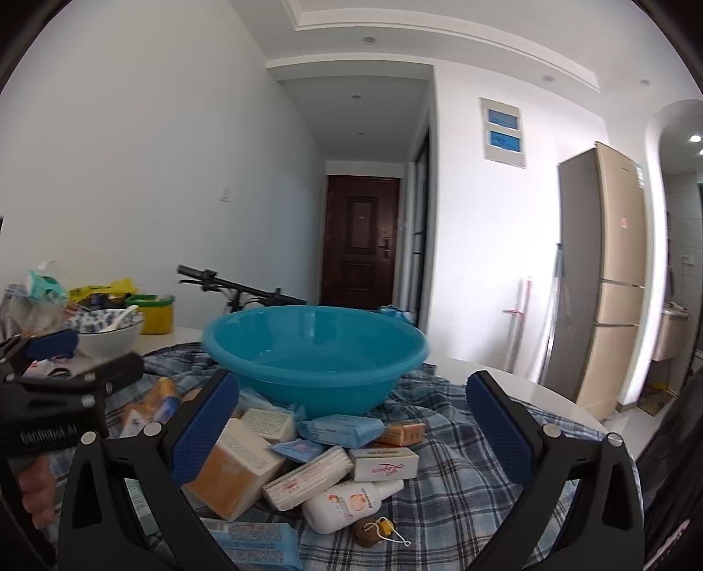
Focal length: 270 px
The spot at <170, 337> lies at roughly fifty-six centimetres from the camera.
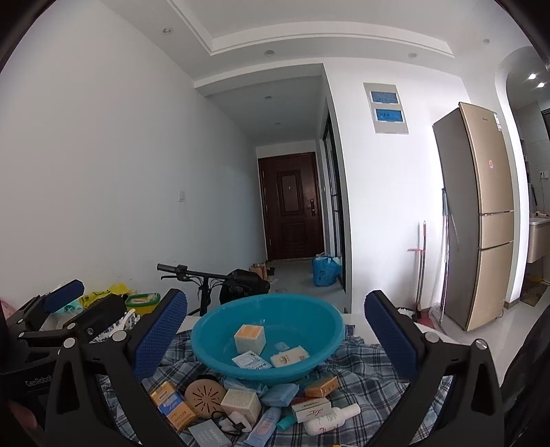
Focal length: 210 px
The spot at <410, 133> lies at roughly one hundred thirty-nine centimetres from the camera.
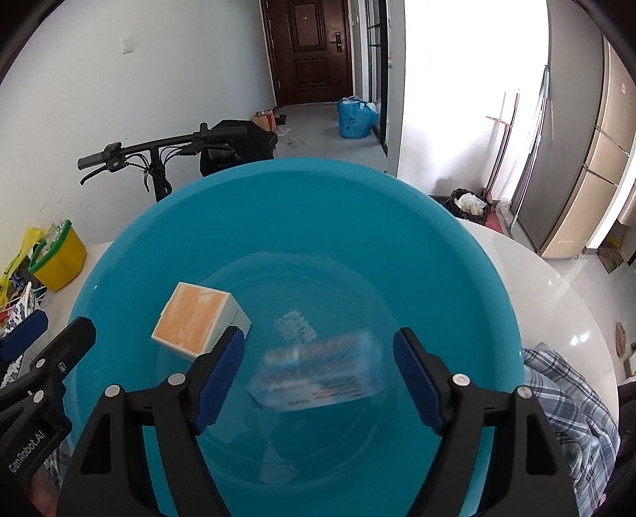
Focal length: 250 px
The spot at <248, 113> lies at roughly two hundred twenty-one centimetres from the camera.
